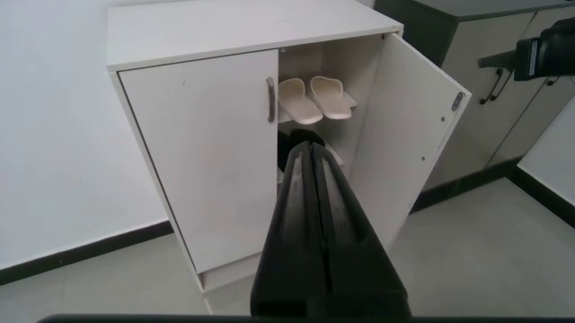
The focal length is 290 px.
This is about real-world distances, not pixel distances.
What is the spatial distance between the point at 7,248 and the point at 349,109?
3.844 feet

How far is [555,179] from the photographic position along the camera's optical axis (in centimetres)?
143.8

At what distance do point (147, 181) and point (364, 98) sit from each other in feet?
2.461

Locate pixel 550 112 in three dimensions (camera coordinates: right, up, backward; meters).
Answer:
(1.168, 0.232, -1.294)

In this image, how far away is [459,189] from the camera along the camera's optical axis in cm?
145.8

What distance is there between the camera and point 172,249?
45.18 inches

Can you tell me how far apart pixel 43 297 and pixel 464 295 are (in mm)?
1542

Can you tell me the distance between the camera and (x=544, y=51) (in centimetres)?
35.7

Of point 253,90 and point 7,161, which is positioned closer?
point 253,90

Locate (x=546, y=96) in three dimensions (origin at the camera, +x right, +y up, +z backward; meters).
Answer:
(1.041, 0.275, -1.170)

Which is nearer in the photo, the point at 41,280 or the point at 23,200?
the point at 23,200

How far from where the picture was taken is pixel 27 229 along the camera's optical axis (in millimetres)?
925

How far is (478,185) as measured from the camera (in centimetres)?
152.5

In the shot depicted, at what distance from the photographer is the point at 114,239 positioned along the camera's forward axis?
1.098 metres

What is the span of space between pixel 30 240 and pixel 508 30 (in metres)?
1.633

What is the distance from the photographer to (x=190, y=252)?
89.9cm

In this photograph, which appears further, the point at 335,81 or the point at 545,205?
the point at 545,205

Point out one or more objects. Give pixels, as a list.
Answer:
- black slippers (305, 139)
